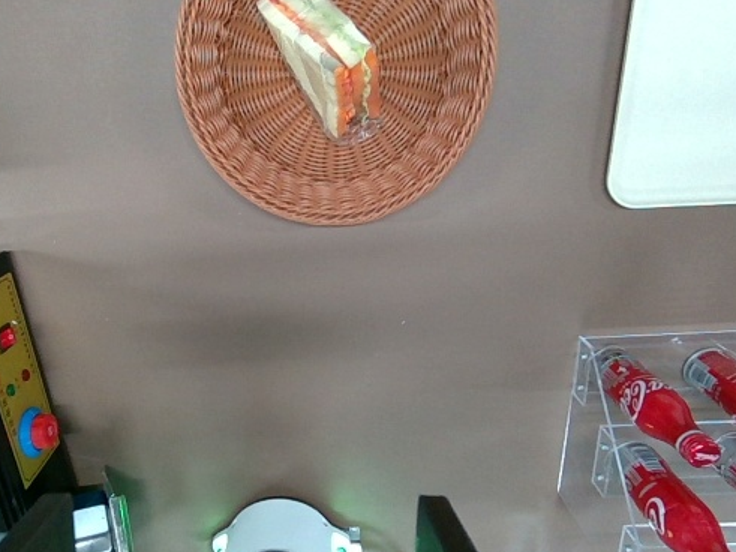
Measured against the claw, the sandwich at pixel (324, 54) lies right.
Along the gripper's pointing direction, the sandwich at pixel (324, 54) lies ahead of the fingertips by 34 centimetres.
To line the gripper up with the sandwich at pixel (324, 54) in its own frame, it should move 4 centimetres to the right and 21 centimetres up.
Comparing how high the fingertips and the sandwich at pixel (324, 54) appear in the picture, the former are lower.
